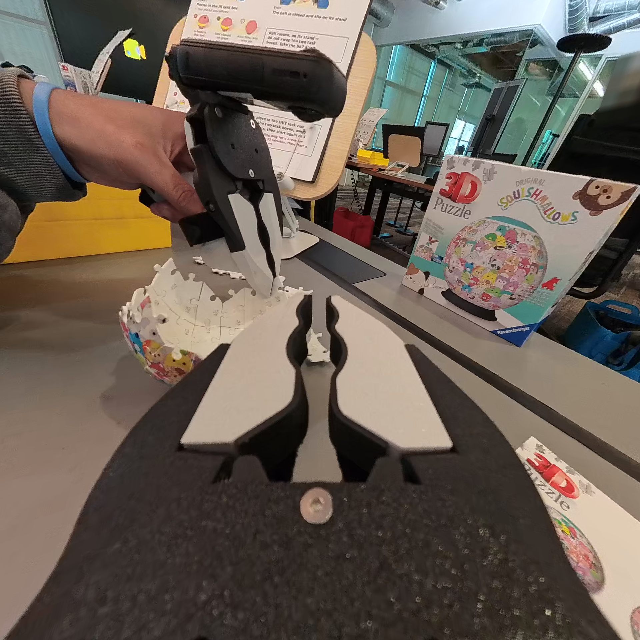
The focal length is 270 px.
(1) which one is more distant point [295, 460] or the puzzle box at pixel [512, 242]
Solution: puzzle box at pixel [512, 242]
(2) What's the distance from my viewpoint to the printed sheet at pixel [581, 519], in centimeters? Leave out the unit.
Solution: 18.1
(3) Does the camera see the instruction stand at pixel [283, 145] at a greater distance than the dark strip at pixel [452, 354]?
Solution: Yes
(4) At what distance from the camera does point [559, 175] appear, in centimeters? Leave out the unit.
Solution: 27.6
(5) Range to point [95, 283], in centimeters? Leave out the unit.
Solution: 32.8
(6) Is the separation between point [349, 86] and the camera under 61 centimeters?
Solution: Yes
